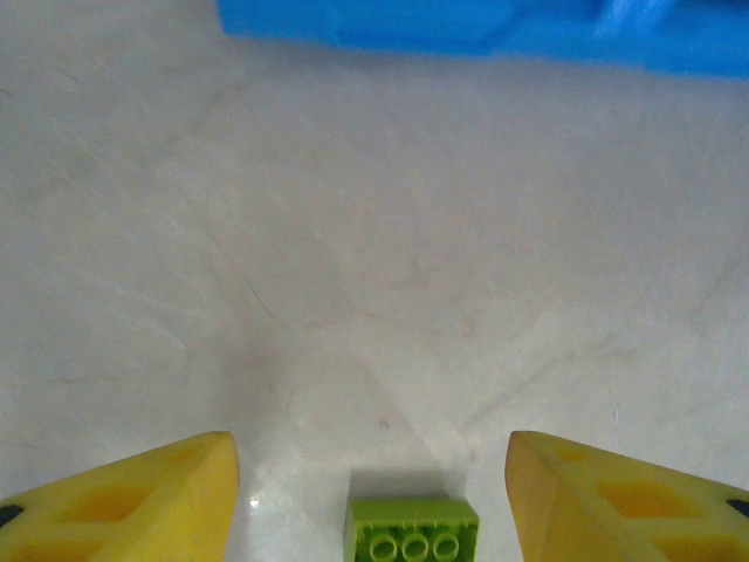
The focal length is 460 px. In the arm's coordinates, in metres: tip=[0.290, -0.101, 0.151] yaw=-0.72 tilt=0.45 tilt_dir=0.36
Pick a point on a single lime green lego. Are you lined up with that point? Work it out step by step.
Single lime green lego: pixel (412, 529)
Going straight down, the gripper lands at: (307, 340)
Offset right in the picture ≈ 0.048 m
Offset up in the picture ≈ -0.093 m
Picture right, in the arm's axes = (cos(yaw), sin(yaw)) = (cos(-0.72), sin(-0.72)) = (0.752, -0.659)
Picture up, in the arm's axes = (-sin(yaw), cos(yaw)) = (0.659, 0.752)
Move = offset right × picture right + offset up × picture up = 0.048 × (0.752, -0.659) + (-0.093) × (0.659, 0.752) = (-0.025, -0.102) m
Target = tip + move = (0.290, -0.101) + (-0.025, -0.102) = (0.265, -0.203) m
Length of the move = √((-0.025)² + (-0.102)²) = 0.105 m
Lined up (within 0.02 m)? 0.105 ≥ 0.02, so no
